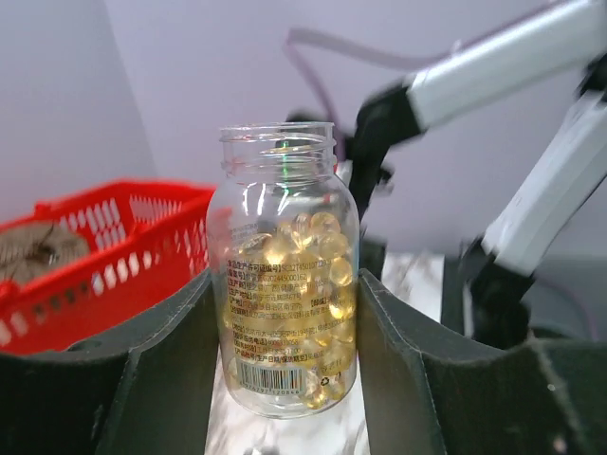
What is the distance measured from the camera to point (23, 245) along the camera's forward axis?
423 mm

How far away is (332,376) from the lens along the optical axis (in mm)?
120

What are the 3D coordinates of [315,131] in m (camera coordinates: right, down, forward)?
(0.003, -0.028, 0.104)

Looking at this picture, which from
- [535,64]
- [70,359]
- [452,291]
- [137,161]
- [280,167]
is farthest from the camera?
[137,161]

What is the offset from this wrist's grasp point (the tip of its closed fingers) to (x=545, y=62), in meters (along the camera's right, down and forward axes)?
(0.233, -0.179, 0.198)

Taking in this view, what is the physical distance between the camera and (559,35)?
33.6 cm

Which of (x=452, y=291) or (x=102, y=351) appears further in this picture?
(x=452, y=291)

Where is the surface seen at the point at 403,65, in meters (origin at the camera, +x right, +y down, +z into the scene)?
(0.175, -0.299, 0.663)

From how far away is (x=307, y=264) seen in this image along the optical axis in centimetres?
10.7

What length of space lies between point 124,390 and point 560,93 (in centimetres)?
75.8

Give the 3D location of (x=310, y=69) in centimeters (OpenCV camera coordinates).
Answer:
(0.9, -31.5, 71.9)

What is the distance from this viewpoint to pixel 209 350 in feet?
0.41

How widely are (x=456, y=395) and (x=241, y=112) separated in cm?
83.0

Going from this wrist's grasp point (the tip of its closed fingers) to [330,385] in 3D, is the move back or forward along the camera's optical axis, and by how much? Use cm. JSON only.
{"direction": "back", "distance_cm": 2.9}

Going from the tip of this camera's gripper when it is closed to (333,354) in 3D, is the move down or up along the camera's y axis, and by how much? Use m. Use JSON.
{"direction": "down", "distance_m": 0.020}

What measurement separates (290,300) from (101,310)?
409 millimetres

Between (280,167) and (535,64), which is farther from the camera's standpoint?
(535,64)

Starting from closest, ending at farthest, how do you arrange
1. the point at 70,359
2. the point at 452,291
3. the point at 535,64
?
the point at 70,359 < the point at 535,64 < the point at 452,291

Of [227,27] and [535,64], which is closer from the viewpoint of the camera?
[535,64]

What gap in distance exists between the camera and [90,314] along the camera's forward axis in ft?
1.39

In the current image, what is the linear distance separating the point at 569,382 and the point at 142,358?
73 millimetres

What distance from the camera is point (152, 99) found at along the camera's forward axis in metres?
0.87

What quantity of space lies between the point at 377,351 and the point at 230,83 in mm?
794

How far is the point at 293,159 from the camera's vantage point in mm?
104

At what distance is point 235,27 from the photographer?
73.2 cm

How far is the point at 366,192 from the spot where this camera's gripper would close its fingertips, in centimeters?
29.6

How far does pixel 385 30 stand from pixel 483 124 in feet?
0.80
